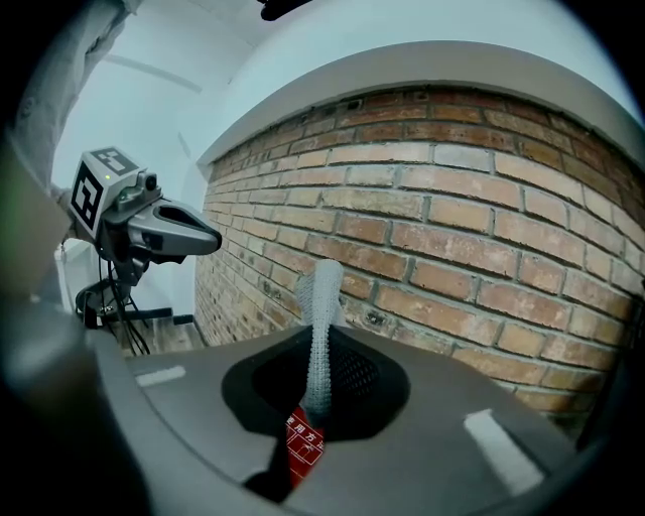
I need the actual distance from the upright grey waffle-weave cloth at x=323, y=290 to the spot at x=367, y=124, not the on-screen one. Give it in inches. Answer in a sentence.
The estimated distance from the spot at x=367, y=124 to the upright grey waffle-weave cloth at x=323, y=290 is 16.3 in.
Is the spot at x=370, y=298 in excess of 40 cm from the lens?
no
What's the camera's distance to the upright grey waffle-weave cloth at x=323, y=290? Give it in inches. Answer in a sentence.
The depth of the upright grey waffle-weave cloth at x=323, y=290 is 4.2 in.
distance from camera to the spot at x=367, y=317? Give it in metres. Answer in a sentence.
In camera coordinates, the spot at x=367, y=317 has a depth of 0.290 m.
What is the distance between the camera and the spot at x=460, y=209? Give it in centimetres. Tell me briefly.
The depth of the spot at x=460, y=209 is 20.4 cm.
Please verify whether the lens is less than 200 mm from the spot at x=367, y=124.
no
